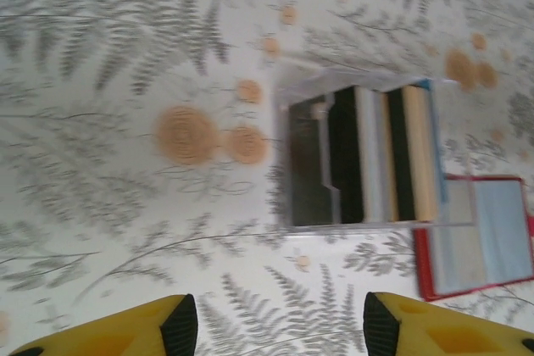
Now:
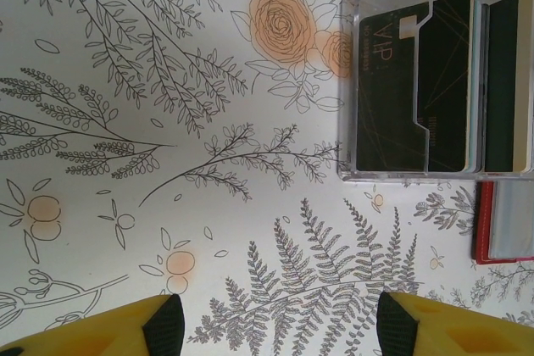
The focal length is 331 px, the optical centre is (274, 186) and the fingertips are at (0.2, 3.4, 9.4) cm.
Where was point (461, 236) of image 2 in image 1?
[403, 278]
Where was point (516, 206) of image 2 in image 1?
[457, 240]
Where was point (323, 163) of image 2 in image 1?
[240, 239]
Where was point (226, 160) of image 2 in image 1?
[148, 254]
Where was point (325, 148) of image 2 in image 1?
[240, 226]
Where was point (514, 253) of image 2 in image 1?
[465, 286]
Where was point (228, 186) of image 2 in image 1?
[152, 275]
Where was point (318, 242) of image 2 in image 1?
[244, 310]
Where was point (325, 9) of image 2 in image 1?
[224, 113]
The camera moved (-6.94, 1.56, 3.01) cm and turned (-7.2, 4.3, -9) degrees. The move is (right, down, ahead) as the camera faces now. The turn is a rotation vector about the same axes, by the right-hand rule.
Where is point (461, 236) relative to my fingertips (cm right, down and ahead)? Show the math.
In image 1: (403, 278)
Lens distortion: small
Corrected for the turn = (403, 278) rotated by (7.2, -4.3, 9) degrees = (360, 249)
Parallax in x = 360 - 461 = -101 px
Pixels from centre = 360 - 274 = 86 px
Depth = (focal length * move right - pixels from centre * move ahead) / parallax = (331 * (-6.94) - 86 * 3.01) / (-101) = (-2297.14 - 258.86) / (-101) = -2556 / (-101) = 25.3 cm
Right of the camera = (x - centre x) * depth / focal length = (461 - 274) * 25.3 / 331 = 14.3 cm
Down from the camera = (y - centre y) * depth / focal length = (236 - 186) * 25.3 / 331 = 3.8 cm
Offset = (right, down, depth) - fingertips = (14.3, 3.8, 25.3) - (0.2, 3.4, 9.4) = (14.1, 0.4, 15.9) cm
Between the fingers? no
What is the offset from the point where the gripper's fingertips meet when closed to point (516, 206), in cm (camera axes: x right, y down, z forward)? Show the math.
In image 1: (457, 240)
Lens distortion: small
Corrected for the turn = (457, 240) rotated by (7.2, -4.3, 9) degrees = (416, 221)
Parallax in x = 416 - 516 = -100 px
Pixels from centre = 416 - 274 = 142 px
Depth = (focal length * move right - pixels from centre * move ahead) / parallax = (331 * (-6.94) - 142 * 3.01) / (-100) = (-2297.14 - 427.42) / (-100) = -2724.56 / (-100) = 27.2 cm
Right of the camera ≈ 20.2 cm
Down from the camera ≈ 1.6 cm
Offset = (right, down, depth) - fingertips = (20.2, 1.6, 27.2) - (0.2, 3.4, 9.4) = (20.0, -1.8, 17.8) cm
Between the fingers? no
